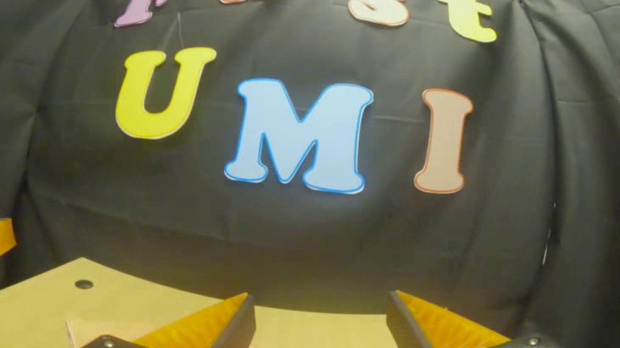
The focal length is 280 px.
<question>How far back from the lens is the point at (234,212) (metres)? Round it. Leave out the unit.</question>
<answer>0.65</answer>
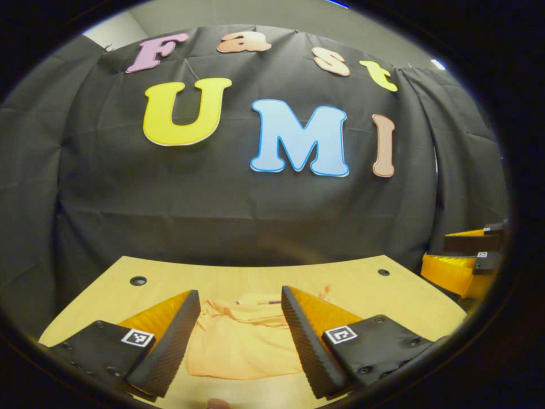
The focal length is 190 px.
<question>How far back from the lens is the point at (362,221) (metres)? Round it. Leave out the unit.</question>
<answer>0.74</answer>
